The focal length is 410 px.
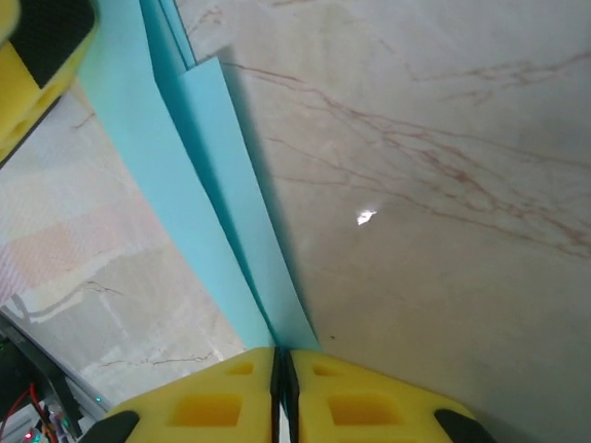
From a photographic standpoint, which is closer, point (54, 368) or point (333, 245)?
point (333, 245)

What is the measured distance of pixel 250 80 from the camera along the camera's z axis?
6.8 cm

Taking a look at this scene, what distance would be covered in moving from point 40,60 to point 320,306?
7.9 cm

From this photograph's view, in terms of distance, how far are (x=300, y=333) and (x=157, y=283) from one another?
5.9cm

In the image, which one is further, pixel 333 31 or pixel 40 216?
pixel 40 216

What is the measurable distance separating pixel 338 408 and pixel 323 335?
0.65 inches

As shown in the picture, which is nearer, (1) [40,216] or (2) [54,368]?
(1) [40,216]

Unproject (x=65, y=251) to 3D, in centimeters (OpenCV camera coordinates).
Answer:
(-10.3, 1.3, 17.6)

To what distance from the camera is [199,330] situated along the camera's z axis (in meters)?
0.119

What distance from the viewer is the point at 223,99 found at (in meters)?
0.073

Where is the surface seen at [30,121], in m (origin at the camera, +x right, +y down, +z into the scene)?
(-0.070, -0.026, 0.103)

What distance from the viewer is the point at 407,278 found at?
64 millimetres

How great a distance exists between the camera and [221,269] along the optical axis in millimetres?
96

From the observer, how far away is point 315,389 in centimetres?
7.0

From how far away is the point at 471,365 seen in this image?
63mm

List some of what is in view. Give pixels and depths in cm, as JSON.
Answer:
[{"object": "table", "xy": [418, 172], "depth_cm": 5.6}, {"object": "folded paper", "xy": [177, 151], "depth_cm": 8.7}]

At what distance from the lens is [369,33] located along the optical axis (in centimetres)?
5.2

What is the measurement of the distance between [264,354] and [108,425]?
0.109ft
